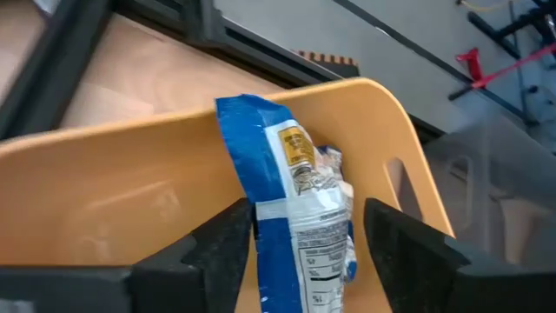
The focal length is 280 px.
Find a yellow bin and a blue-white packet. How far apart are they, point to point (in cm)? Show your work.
Yellow bin: at (113, 187), depth ≈ 14.7 cm
Blue-white packet: at (288, 179), depth ≈ 9.6 cm
Offset across the image ≈ 9.1 cm
Depth offset = 14.7 − 9.6 = 5.1 cm
Straight-line distance = √(offset across the image² + depth offset²) = √(9.1² + 5.1²) = 10.4 cm
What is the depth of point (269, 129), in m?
0.10
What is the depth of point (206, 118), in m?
0.12
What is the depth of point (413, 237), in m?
0.07
